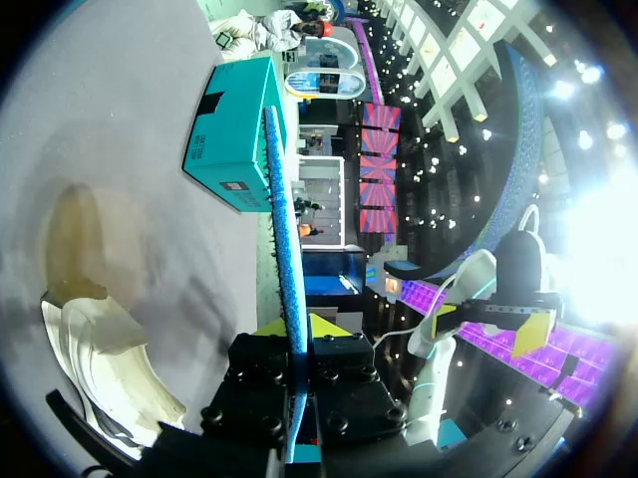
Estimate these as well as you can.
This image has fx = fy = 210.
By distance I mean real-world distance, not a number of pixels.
Let me check the distance from point (307,76) to point (364,162).
3.31 meters
What depth does the camera see point (351,187) at?
6.58 meters
So how far away from us is point (307,76) in this picture?
4.11 meters
Could you figure out which of point (364,162) and point (275,84) is farther away?
point (364,162)
Depth check: is point (387,229) in front of point (221,311) from the camera's point of view?
no
